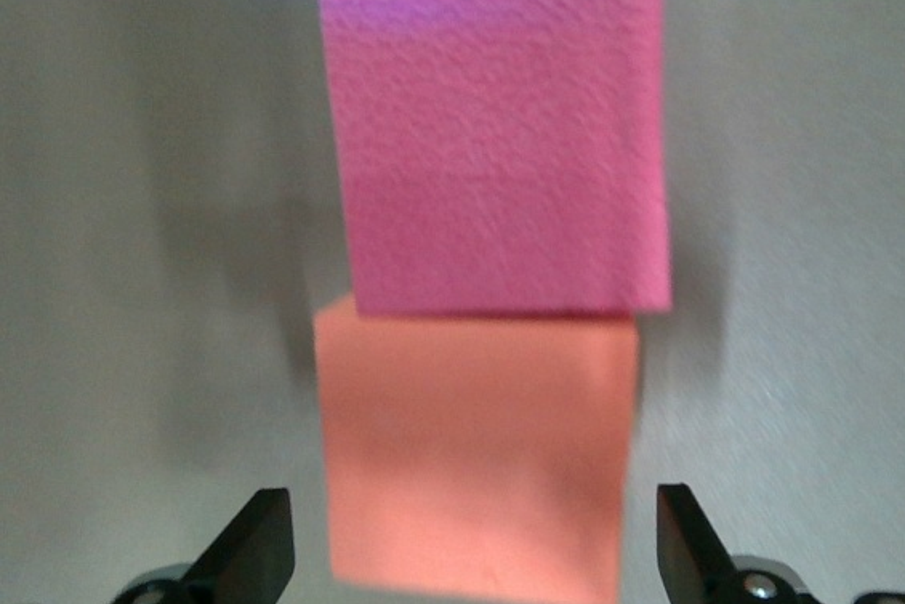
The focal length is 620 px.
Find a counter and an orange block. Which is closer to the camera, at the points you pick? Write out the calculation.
Counter: at (833, 201), depth ≈ 15.8 cm
Orange block: at (474, 457), depth ≈ 13.0 cm
Depths: 13.0 < 15.8
Closer to the camera: orange block
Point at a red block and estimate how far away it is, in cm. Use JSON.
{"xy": [498, 138], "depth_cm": 11.2}
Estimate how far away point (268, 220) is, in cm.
17.9
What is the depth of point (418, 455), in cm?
13.2
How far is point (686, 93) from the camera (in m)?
0.158
